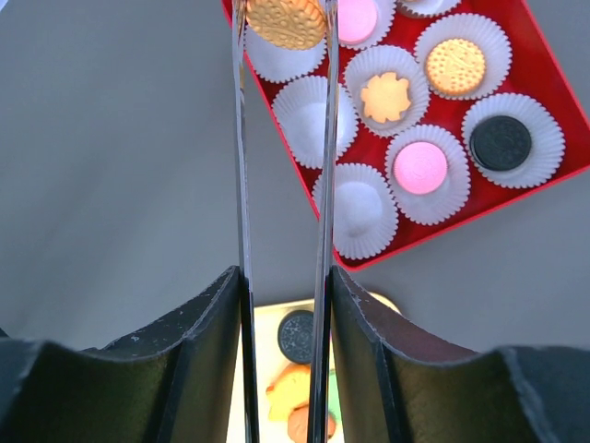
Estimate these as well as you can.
Question: How much do the fingers need to go left or right to get in line with the paper cup seen at 430,208? (in millimetres) Return JSON. Positive means right.
Answer: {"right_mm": 117}

Question: how far the box seen at 537,77 from gripper fingers
(in millimetres) Return JSON.
Answer: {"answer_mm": 260}

Question: Along the gripper's pointing direction, would the paper cup seen at 430,208 lie beyond a 200 millimeters advance? Return JSON.
Answer: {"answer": false}

